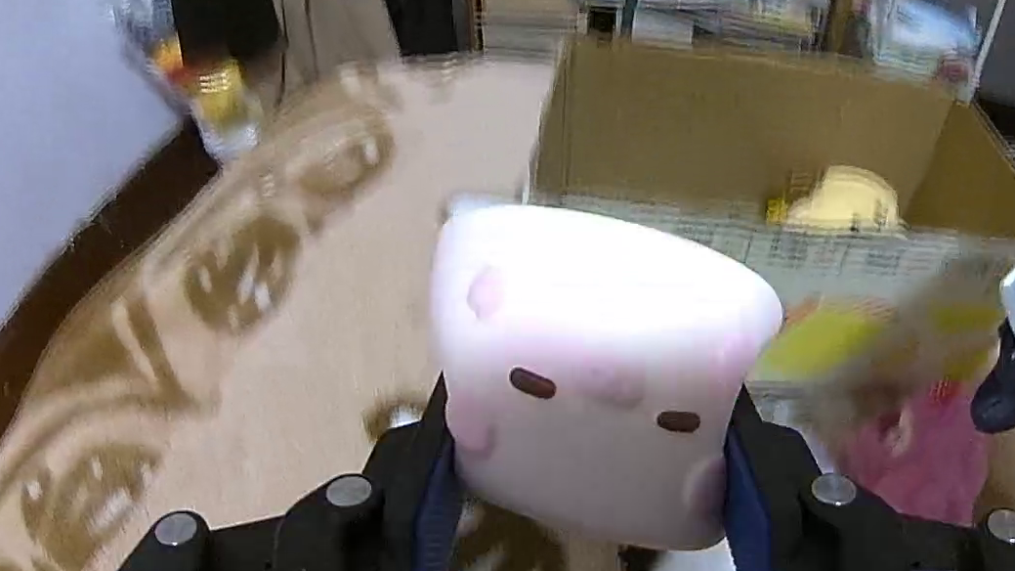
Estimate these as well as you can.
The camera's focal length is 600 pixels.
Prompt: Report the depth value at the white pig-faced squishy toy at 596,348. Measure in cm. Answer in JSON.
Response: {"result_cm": 9.3}

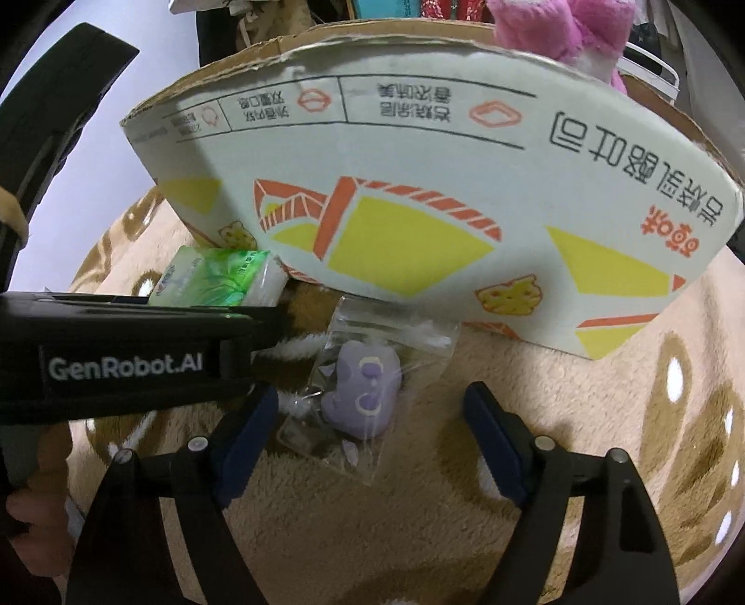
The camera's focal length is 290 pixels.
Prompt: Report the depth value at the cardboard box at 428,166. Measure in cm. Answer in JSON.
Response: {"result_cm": 6.4}

